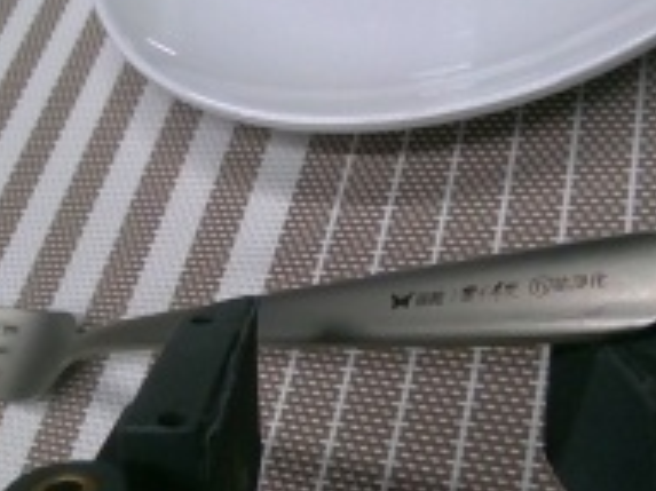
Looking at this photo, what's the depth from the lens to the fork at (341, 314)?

approximately 10.7 cm

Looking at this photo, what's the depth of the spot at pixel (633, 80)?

approximately 16.8 cm

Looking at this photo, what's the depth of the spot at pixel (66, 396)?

approximately 17.1 cm

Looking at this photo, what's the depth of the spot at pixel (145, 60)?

approximately 19.3 cm

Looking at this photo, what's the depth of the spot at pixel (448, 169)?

approximately 17.1 cm

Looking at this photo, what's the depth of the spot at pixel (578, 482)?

approximately 8.5 cm

